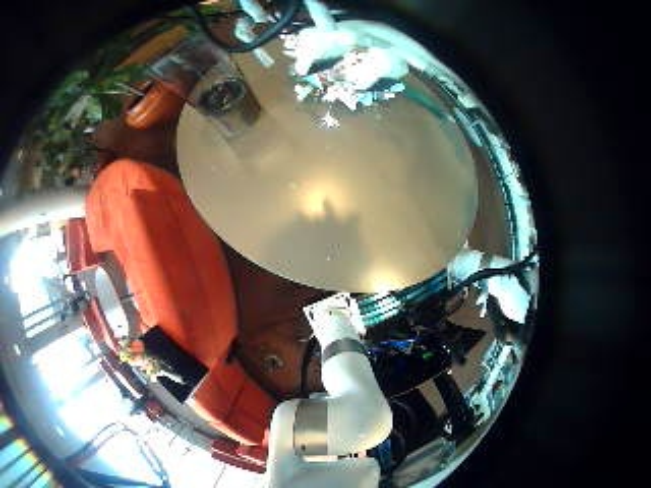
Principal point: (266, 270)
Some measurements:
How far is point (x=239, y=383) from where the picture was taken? Approx. 126.1 cm.
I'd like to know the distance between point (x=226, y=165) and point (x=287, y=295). Approx. 92.6 cm.
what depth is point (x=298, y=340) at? Approx. 115.1 cm.
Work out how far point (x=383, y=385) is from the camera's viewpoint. Approx. 27.4 cm.
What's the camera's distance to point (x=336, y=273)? Approx. 29.2 cm.
